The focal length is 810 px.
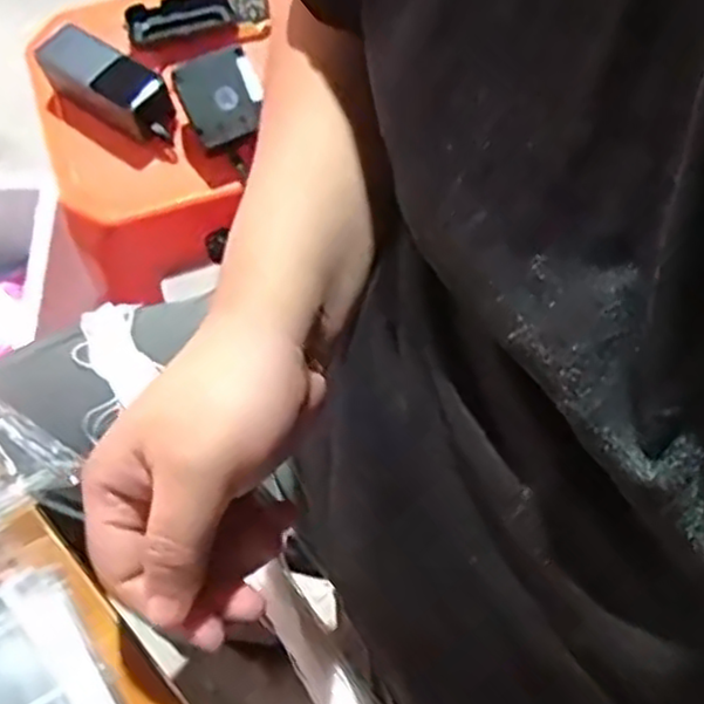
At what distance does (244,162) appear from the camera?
2.600ft

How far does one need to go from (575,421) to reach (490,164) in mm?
89

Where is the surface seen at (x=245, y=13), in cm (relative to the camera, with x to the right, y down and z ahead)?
(-10.9, -35.5, 88.5)

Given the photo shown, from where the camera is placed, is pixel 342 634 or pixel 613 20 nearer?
pixel 613 20

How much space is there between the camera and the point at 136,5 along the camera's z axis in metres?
0.880

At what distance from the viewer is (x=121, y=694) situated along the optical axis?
366mm

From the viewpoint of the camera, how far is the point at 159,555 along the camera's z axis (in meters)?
0.308

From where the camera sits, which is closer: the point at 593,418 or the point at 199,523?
the point at 593,418

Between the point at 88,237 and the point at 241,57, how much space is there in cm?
22.9

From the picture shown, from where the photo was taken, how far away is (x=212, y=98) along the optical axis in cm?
77.2

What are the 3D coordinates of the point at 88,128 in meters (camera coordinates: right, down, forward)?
(-0.257, -0.219, 0.834)

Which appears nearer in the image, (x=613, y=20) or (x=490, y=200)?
(x=613, y=20)

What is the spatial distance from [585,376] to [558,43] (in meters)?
0.098

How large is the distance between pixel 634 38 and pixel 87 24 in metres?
0.775

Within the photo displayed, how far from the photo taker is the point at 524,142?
255mm

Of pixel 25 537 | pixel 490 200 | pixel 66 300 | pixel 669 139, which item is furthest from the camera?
pixel 66 300

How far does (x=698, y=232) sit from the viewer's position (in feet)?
0.711

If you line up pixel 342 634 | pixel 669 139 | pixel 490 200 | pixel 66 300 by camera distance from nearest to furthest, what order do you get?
pixel 669 139, pixel 490 200, pixel 342 634, pixel 66 300

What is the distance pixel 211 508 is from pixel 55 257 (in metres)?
0.869

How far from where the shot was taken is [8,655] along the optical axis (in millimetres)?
371

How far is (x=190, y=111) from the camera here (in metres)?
0.772

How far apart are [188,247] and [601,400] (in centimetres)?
66.6

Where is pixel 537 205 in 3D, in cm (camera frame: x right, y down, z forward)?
(5.9, -4.6, 25.7)
